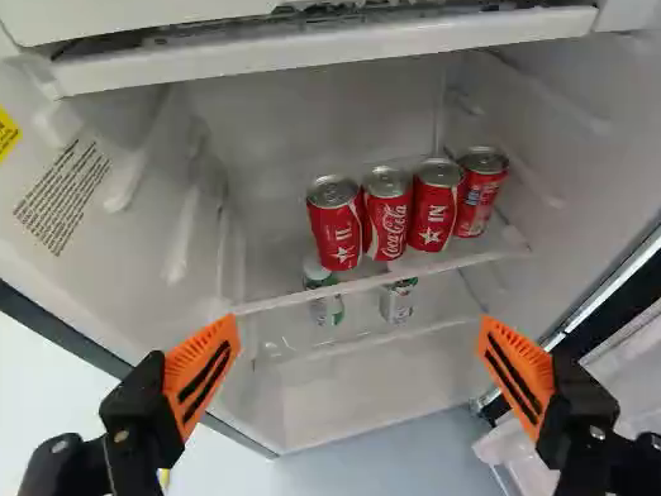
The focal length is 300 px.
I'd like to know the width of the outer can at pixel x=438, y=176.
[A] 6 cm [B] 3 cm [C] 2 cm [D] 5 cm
[D] 5 cm
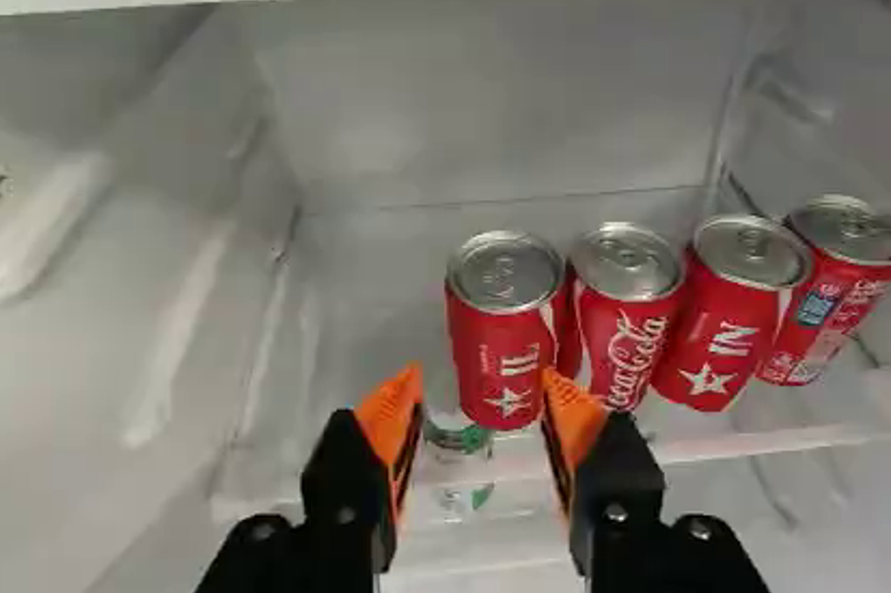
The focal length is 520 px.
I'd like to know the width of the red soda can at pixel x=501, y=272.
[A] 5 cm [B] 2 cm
[A] 5 cm
